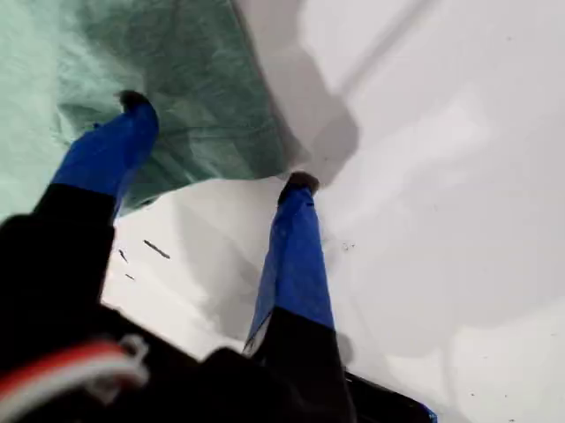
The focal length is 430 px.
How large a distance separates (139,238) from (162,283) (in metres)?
0.038

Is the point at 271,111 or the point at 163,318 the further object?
the point at 163,318

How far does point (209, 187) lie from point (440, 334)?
127 millimetres

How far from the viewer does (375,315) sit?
20.7cm

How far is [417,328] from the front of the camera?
20.4 centimetres

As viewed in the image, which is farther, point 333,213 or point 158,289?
point 158,289

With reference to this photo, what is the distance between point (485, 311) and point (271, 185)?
0.345 ft

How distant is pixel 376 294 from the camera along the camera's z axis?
19.7cm

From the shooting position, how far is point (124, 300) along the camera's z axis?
0.941 feet

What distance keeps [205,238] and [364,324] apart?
9.1 centimetres

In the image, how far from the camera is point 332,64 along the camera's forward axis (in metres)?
0.135

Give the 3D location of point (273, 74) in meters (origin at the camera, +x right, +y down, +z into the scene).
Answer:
(-0.002, -0.044, 0.138)

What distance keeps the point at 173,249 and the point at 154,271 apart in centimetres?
2.9

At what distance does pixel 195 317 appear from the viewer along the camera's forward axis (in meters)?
0.280

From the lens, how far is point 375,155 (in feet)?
0.489

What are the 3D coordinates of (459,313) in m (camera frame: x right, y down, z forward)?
(0.078, 0.044, 0.190)

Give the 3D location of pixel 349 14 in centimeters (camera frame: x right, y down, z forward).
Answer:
(2.0, -5.6, 12.4)

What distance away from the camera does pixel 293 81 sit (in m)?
0.139

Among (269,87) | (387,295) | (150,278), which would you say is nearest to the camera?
(269,87)

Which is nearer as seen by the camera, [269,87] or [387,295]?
[269,87]

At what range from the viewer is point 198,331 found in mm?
291

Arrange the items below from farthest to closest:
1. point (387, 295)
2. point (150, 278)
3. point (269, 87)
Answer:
1. point (150, 278)
2. point (387, 295)
3. point (269, 87)
